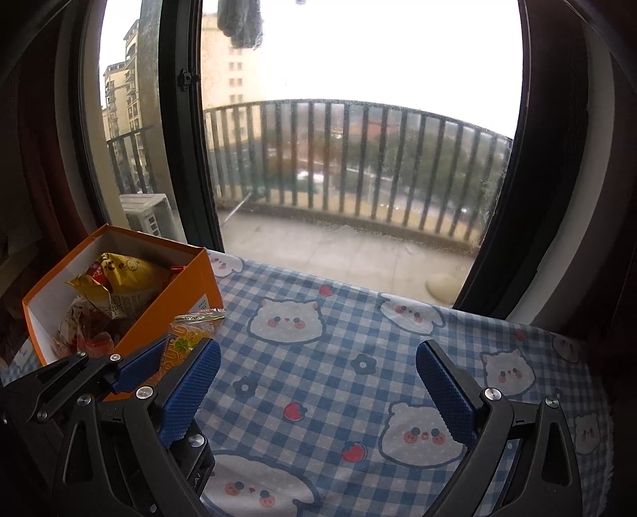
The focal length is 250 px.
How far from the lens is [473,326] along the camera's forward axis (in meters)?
0.317

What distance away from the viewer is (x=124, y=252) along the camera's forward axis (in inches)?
13.55

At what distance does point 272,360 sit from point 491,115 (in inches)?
21.93

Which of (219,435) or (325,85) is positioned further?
(325,85)

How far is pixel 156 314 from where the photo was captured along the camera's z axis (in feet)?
0.656

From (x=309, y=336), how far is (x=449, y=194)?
1.313ft

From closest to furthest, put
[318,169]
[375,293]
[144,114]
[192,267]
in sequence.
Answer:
[192,267]
[375,293]
[318,169]
[144,114]

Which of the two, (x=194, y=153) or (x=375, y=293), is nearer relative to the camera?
(x=375, y=293)

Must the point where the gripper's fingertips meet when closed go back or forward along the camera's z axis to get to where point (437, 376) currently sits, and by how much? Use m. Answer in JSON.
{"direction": "back", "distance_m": 0.042}

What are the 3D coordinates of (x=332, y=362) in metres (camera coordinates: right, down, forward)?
(0.019, 0.109, 0.286)

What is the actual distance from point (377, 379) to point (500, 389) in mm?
181

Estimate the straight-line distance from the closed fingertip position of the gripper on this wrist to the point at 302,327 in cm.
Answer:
20.3

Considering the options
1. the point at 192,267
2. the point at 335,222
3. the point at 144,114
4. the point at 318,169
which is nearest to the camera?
the point at 192,267

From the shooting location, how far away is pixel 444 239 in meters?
0.510

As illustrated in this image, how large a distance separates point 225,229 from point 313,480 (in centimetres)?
69.0

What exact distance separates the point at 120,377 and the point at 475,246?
0.624 meters

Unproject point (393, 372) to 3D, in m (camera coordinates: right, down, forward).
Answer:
(0.094, 0.122, 0.274)

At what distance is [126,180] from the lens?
1.822m

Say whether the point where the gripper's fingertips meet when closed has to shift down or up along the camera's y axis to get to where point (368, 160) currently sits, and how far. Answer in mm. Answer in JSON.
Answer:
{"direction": "up", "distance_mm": 270}

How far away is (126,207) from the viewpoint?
130.2 cm

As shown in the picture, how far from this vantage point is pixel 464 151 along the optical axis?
375 millimetres

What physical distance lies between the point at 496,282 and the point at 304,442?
0.503 m

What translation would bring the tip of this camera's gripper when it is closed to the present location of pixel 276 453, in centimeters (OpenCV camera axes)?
(-4.2, 14.6, 6.7)

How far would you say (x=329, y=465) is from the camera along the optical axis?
0.189 meters

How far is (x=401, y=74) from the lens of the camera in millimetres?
324

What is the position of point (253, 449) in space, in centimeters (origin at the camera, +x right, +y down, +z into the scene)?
(-6.5, 18.1, 19.8)

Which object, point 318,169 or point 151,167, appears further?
point 151,167
